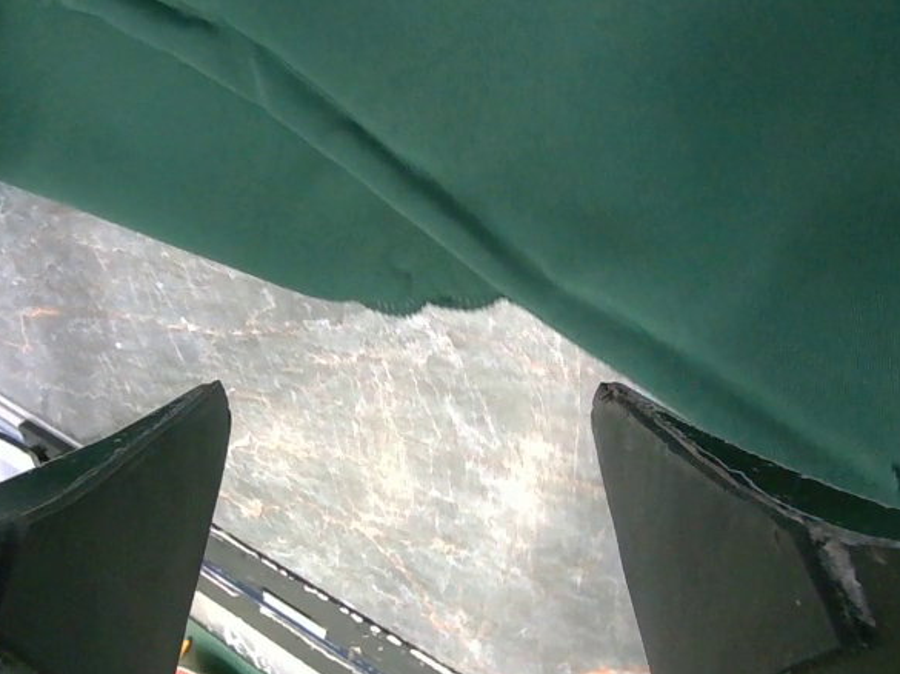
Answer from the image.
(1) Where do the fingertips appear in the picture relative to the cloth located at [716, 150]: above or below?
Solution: below
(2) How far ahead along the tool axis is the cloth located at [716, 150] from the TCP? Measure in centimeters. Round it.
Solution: 9
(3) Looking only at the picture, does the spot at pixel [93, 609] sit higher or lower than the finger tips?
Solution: lower
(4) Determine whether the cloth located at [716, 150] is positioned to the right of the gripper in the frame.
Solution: yes
